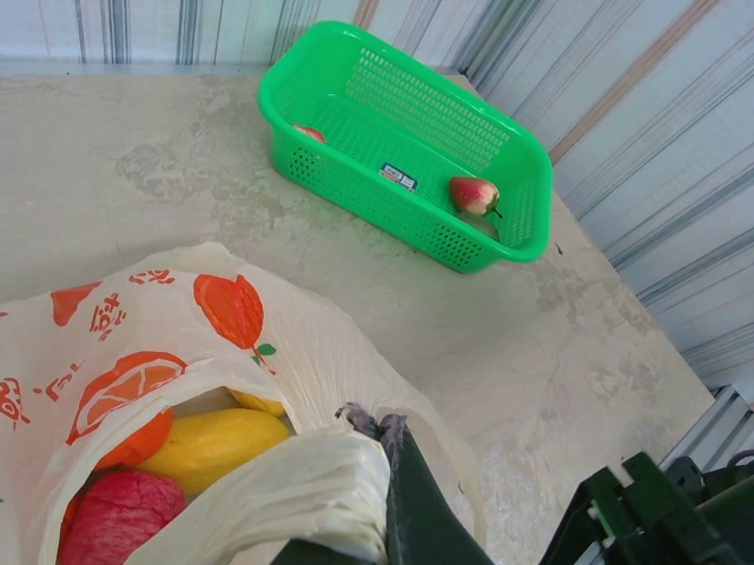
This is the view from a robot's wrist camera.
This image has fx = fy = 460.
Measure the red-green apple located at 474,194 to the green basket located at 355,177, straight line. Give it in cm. 20 centimetres
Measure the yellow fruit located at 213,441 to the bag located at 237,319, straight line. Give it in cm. 11 centimetres
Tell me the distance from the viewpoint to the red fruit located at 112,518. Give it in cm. 26 centimetres
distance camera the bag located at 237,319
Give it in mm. 276 millimetres
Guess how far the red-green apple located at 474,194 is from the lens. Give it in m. 0.62 metres
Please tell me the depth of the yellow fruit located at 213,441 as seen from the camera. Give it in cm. 33 centimetres
